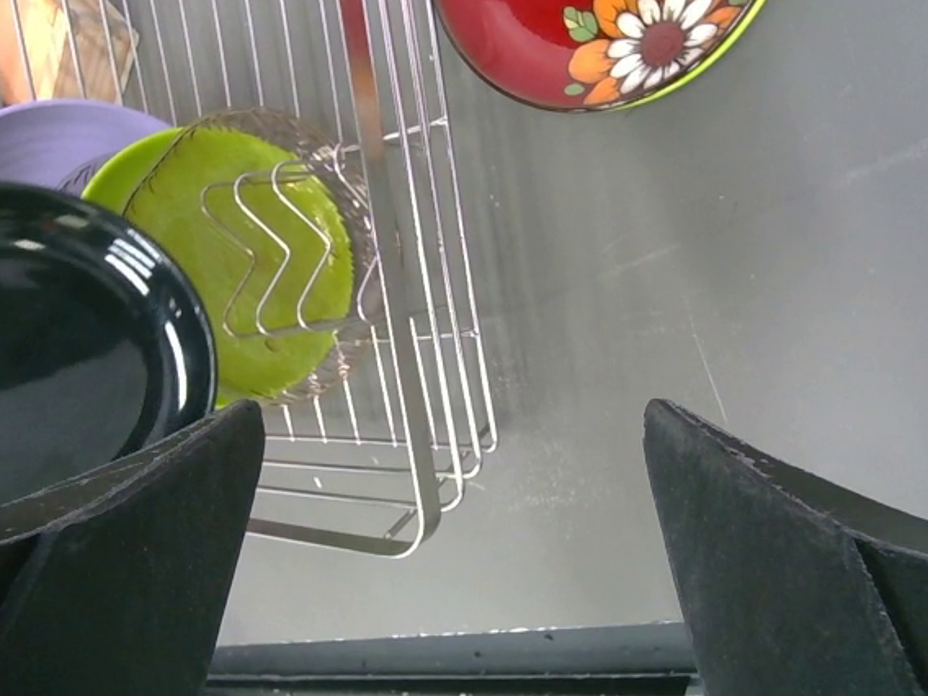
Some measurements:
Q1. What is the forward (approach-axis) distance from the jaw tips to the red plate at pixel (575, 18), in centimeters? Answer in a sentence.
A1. I'd say 21.0 cm.

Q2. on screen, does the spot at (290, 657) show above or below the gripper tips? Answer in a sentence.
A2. The spot at (290, 657) appears below the gripper tips in the camera image.

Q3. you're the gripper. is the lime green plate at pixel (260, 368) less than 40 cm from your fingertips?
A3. Yep.

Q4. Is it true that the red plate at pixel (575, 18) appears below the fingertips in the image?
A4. Nope.

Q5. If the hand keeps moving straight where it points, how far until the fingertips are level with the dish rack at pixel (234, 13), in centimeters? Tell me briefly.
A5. The dish rack: 34.9 cm.

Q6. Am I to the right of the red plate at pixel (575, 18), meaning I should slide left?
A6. Nope.

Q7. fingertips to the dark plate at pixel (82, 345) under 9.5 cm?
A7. Nope.

